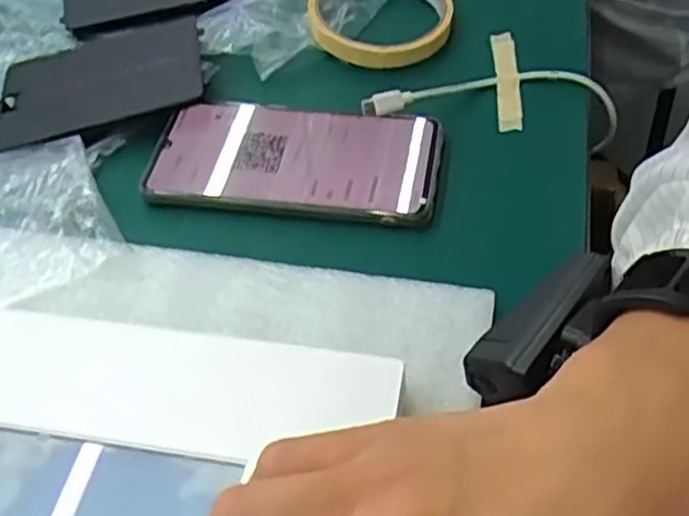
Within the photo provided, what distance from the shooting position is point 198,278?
1.118ft

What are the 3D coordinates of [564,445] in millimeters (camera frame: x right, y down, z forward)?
(57, 49, 191)

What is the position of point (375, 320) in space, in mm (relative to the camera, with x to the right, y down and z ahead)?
(13, 27, 317)

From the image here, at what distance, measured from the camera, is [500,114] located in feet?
1.318

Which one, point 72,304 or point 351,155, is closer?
point 72,304

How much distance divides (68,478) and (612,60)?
92.2cm

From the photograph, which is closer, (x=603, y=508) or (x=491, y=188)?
(x=603, y=508)

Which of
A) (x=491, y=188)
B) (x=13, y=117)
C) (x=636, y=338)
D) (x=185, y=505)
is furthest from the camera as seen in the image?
(x=13, y=117)

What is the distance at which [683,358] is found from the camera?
0.216 m

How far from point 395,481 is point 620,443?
6.1cm

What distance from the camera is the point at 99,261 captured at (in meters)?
0.344

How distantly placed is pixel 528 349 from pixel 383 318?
2.90 inches

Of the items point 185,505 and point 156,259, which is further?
point 156,259

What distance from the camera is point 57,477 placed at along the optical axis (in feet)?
0.872

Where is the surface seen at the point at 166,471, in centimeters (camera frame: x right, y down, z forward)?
(-6.3, 7.6, 26.3)

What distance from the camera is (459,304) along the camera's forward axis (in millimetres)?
320

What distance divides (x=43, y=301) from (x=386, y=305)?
15.6cm

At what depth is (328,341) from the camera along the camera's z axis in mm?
312

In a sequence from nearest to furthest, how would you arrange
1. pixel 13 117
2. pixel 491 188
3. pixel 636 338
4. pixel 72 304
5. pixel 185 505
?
pixel 636 338, pixel 185 505, pixel 72 304, pixel 491 188, pixel 13 117

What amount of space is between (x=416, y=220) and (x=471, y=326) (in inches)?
2.69

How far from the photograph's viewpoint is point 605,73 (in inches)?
39.90

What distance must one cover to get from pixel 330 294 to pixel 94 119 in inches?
7.09

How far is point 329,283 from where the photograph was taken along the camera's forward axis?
33.1 cm
